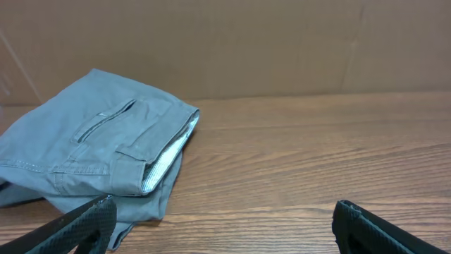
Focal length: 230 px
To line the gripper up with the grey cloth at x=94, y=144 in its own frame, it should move 17.4 cm to the left and 8.1 cm down.
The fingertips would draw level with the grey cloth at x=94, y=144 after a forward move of 19.0 cm.
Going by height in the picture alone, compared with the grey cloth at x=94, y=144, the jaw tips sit lower.
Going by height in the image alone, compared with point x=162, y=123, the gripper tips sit lower.
